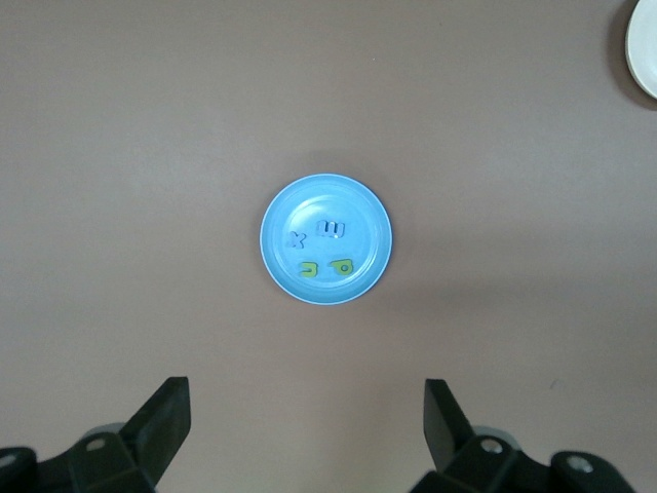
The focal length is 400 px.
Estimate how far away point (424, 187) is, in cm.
61.8
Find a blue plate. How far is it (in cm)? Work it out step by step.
Pixel: (324, 231)
Edges: (260, 239), (391, 239)
Size in the image = 391 - 260 = 131 px
Real size ≈ 19.9 cm
Distance = focal length * real size / size in the image = 400 * 19.9 / 131 = 60.8 cm
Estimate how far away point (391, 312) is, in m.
0.642
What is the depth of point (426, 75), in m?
0.597
